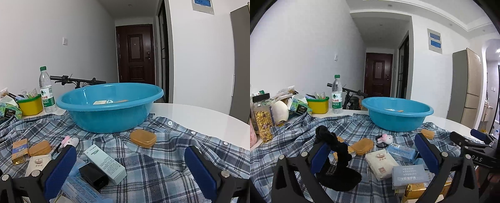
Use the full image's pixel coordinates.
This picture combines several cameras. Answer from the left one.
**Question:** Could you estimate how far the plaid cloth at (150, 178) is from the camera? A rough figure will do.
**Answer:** The camera is 18 cm from the plaid cloth at (150, 178).

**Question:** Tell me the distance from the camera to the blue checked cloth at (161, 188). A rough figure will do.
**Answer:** Roughly 15 cm.

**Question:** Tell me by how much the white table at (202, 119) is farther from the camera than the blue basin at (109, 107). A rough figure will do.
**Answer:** About 12 cm.

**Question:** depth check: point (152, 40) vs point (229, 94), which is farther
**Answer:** Point (152, 40) is more distant.

